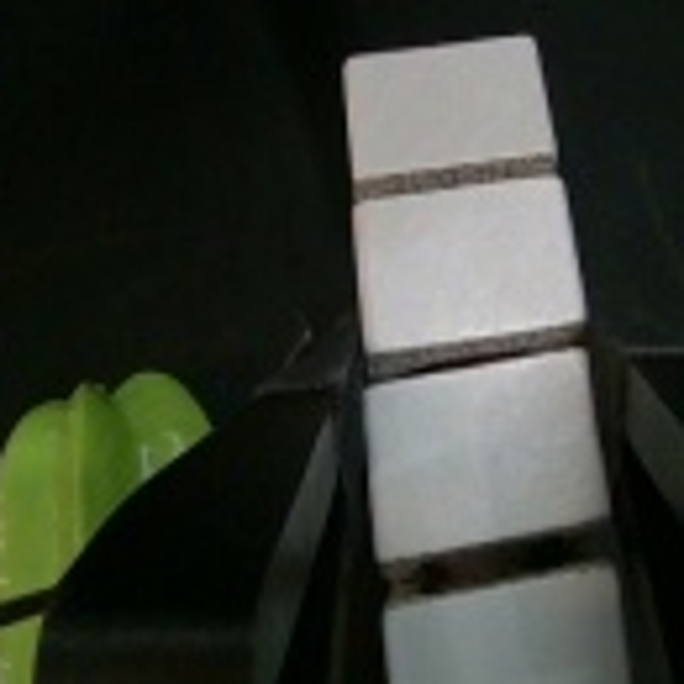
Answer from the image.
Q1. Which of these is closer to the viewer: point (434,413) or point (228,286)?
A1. point (434,413)

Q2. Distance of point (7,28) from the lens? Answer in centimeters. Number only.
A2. 23.1

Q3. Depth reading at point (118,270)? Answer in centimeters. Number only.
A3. 20.8

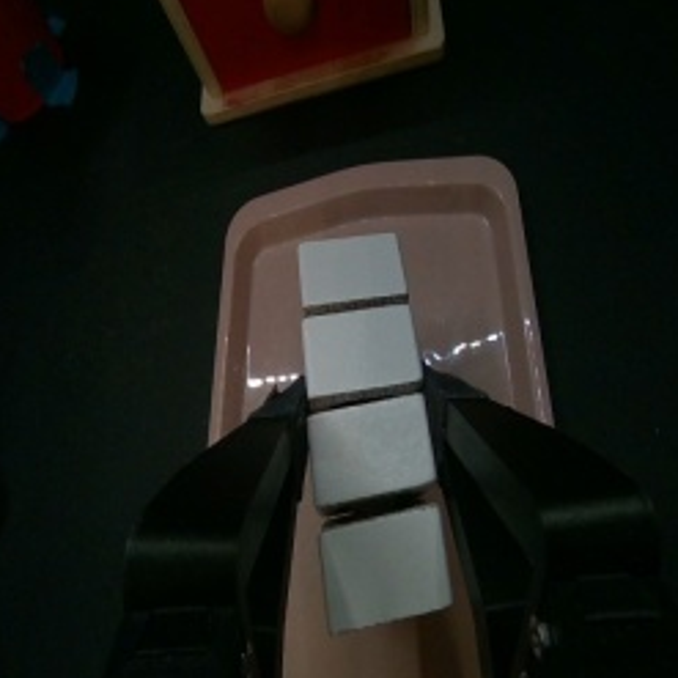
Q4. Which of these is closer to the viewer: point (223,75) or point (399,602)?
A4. point (399,602)

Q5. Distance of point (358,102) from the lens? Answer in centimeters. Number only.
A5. 24.9

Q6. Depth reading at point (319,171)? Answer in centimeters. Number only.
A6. 24.2

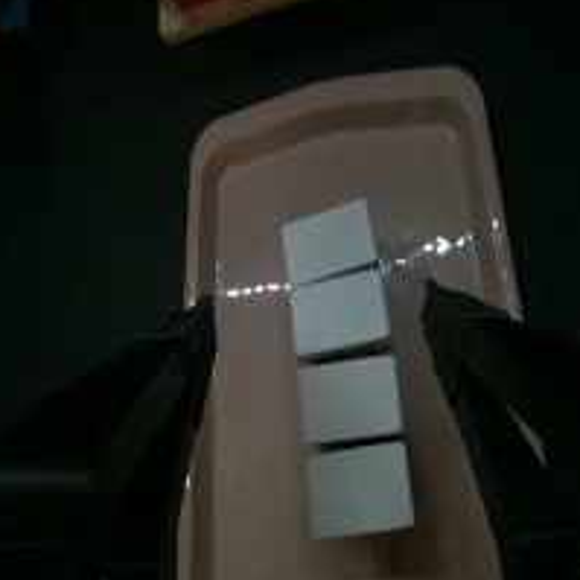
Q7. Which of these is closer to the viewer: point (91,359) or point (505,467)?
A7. point (505,467)

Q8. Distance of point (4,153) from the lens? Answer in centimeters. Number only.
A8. 28.5

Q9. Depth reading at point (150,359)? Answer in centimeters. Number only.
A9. 10.4

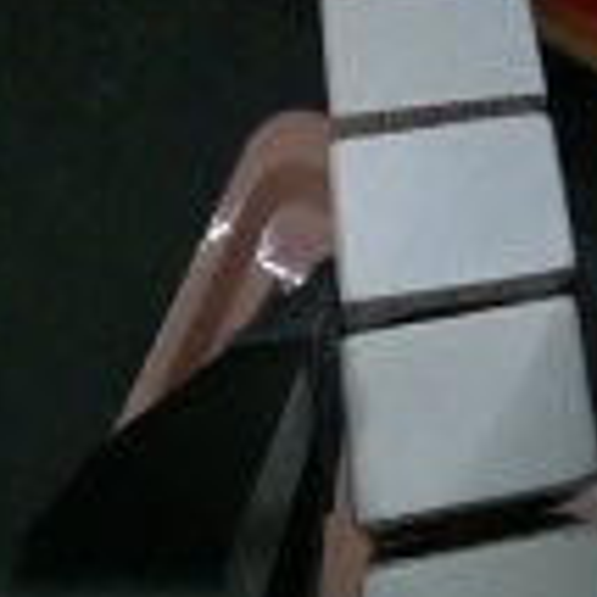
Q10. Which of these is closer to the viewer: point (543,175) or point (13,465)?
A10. point (543,175)

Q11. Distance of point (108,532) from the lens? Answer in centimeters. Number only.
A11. 8.1

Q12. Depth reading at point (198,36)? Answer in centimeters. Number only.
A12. 27.4

